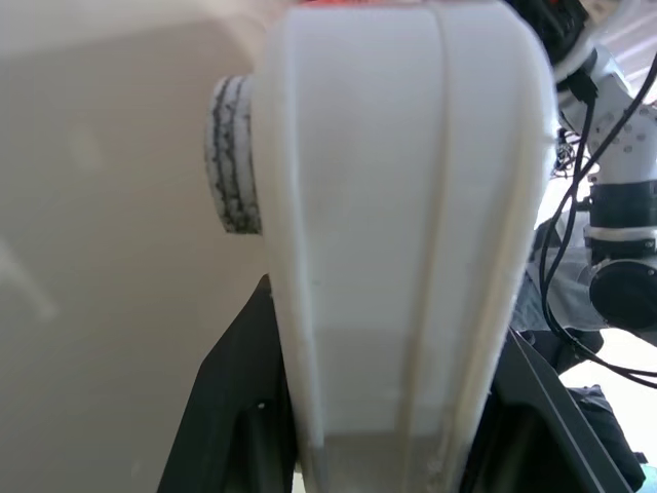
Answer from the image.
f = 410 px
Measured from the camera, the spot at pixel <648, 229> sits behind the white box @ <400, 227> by 10.4 in.
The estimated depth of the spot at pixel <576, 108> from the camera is 12.3 in.
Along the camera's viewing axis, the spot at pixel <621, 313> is 13.6 in out.
